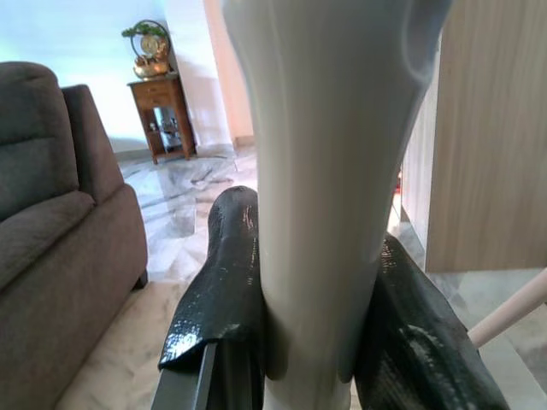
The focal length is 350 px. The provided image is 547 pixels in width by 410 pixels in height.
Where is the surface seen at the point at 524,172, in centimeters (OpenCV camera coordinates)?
(76.7, -9.1, 107.1)

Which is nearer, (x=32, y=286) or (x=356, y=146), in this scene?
(x=356, y=146)

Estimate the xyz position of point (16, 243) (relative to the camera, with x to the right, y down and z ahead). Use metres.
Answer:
(-0.639, 0.102, 0.844)

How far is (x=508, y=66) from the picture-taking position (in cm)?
95.8

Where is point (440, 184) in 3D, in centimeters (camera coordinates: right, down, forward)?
(53.1, -5.7, 112.3)

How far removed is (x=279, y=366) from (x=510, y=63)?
1171 mm

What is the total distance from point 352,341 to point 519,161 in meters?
1.239

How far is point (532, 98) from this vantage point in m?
0.978

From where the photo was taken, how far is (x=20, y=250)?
0.841 m

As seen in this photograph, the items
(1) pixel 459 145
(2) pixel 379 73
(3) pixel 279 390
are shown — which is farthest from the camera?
(1) pixel 459 145

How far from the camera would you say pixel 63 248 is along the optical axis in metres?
0.942

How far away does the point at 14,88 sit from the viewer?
0.912 m

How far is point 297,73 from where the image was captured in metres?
0.056

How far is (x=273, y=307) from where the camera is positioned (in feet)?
0.207

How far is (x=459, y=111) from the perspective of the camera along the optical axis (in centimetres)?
102.3

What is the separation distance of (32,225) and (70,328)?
0.989ft

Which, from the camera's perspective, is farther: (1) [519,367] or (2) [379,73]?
(1) [519,367]

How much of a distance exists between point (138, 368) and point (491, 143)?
1.288m

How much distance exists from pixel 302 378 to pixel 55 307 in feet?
3.434

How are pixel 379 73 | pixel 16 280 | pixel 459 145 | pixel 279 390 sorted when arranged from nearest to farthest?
pixel 379 73 < pixel 279 390 < pixel 16 280 < pixel 459 145

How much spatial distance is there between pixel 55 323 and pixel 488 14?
1.405 metres

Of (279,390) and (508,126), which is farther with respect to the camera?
(508,126)

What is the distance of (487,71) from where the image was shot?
38.25 inches
